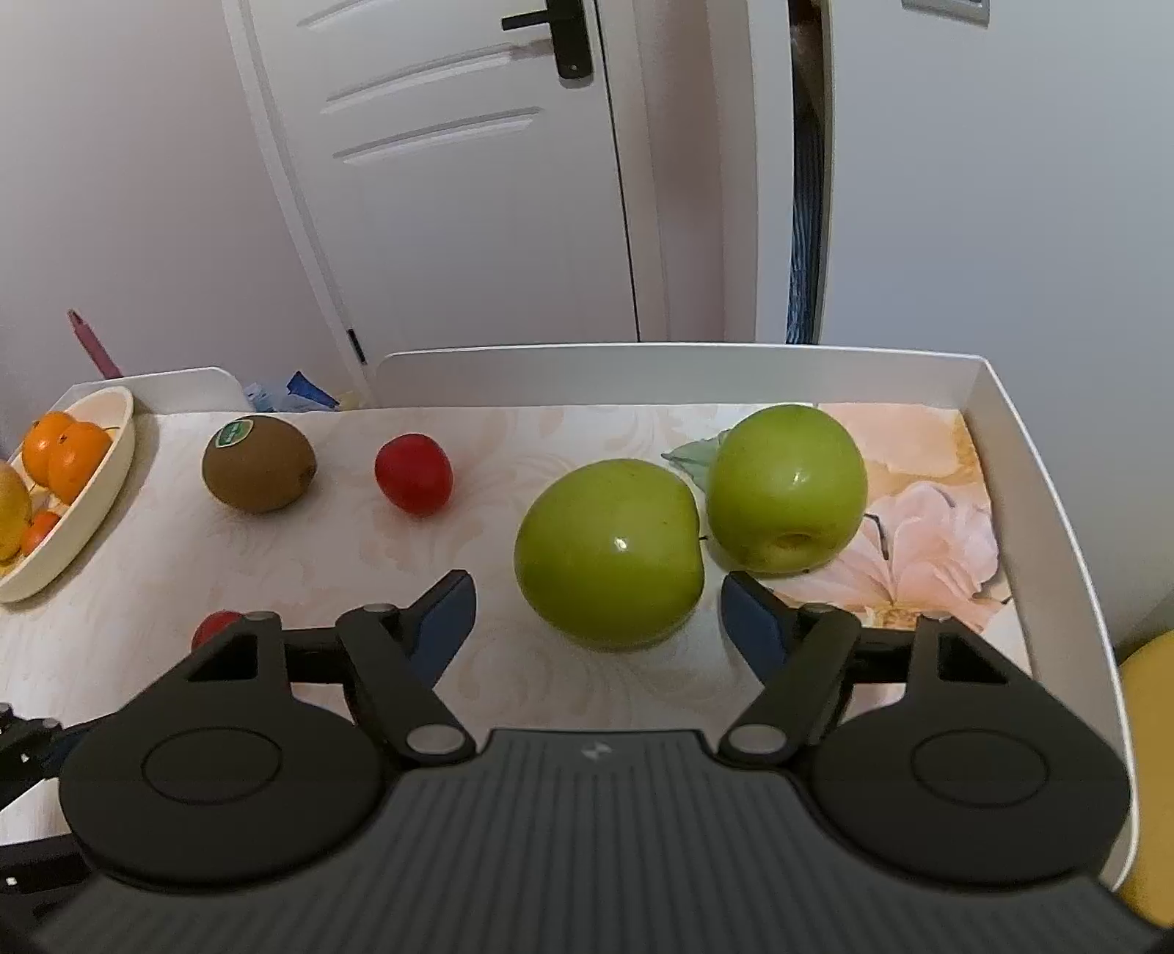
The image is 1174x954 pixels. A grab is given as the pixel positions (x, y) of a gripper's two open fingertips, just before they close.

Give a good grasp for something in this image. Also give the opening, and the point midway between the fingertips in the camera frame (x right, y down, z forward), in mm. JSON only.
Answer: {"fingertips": [[510, 556], [722, 627]], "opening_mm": 68, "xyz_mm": [4, 38, 153]}

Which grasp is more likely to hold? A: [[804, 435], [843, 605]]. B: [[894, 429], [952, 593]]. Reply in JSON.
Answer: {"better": "A", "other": "misses"}

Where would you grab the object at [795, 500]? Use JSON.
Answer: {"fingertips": [[670, 458], [914, 557]]}

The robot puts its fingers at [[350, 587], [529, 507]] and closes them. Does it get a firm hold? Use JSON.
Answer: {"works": false, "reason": "misses"}

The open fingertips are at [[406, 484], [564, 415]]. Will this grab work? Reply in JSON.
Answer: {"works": false, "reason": "finger_hits_object"}

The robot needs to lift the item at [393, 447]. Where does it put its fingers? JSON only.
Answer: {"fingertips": [[365, 515], [475, 456]]}

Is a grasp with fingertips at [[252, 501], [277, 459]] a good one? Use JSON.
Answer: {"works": false, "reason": "too_narrow"}

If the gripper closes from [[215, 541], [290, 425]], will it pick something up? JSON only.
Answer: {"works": true}

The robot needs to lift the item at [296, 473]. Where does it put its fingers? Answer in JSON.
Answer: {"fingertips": [[243, 552], [305, 418]]}

